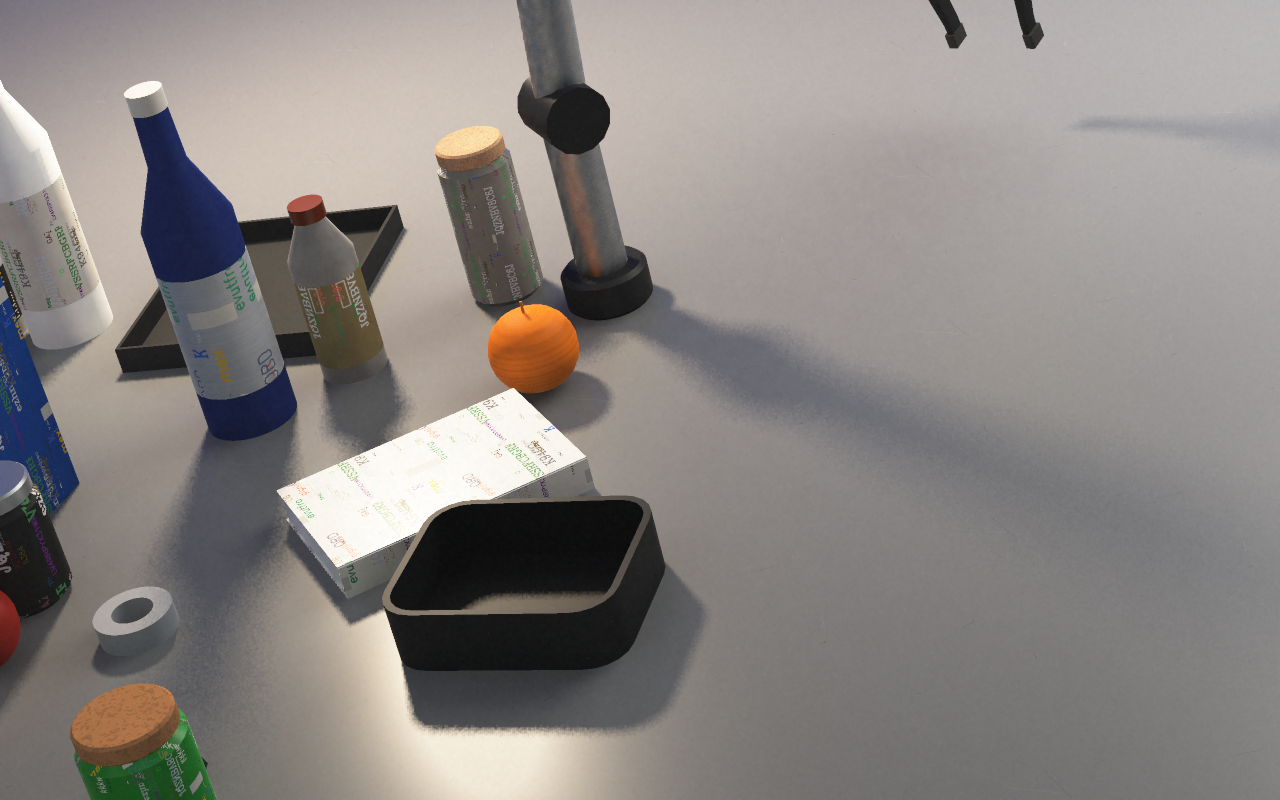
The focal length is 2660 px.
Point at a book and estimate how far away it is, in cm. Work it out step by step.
Pixel: (426, 477)
Edges: (307, 546), (563, 435)
Size in pixels = √((563 - 307)² + (546 - 435)²) = 279 px
Real size ≈ 21.0 cm
Depth = focal length × real size / size in pixels = 2660 × 21.0 / 279 = 200.2 cm
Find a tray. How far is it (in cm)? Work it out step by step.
Pixel: (525, 584)
Edges: (385, 589), (660, 580)
Size in pixels = √((660 - 385)² + (589 - 580)²) = 275 px
Real size ≈ 19.1 cm
Depth = focal length × real size / size in pixels = 2660 × 19.1 / 275 = 184.7 cm
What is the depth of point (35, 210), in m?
2.34
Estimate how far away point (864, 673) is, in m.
1.73
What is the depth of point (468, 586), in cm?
191.6
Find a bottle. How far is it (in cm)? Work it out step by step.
Pixel: (208, 283)
Edges: (141, 83), (258, 435)
Size in pixels = √((258 - 141)² + (435 - 83)²) = 371 px
Real size ≈ 30.6 cm
Depth = focal length × real size / size in pixels = 2660 × 30.6 / 371 = 219.4 cm
